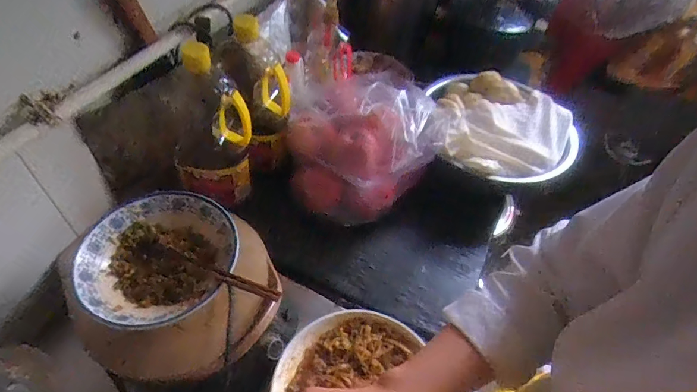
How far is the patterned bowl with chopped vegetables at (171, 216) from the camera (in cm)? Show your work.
Edge pixels: (74, 257), (238, 257)
True size ~ 23.3 cm
Size in pixels = 238 - 74 = 164 px
Focal length ~ 410 px
Depth = focal length * true size / size in pixels = 410 * 23.3 / 164 = 58.2 cm
